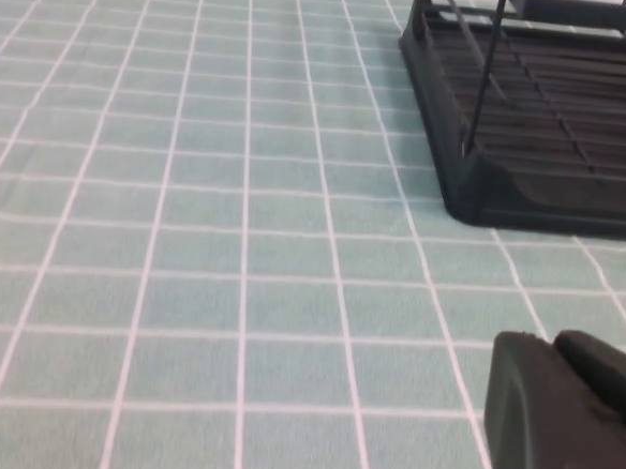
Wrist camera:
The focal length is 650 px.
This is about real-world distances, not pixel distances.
* **est. distance the point at (200, 417) to the point at (219, 352):** 4.1 cm
* **est. distance the point at (396, 38) to the point at (299, 292):** 43.9 cm
* **est. distance the point at (285, 302) to the point at (606, 424):** 29.1 cm
* **depth reading for the point at (177, 345):** 33.8 cm
* **closest between the point at (396, 38) and the point at (285, 302):** the point at (285, 302)
* **the point at (606, 424) range from camera:** 8.0 cm
* **depth of the point at (219, 352):** 33.4 cm
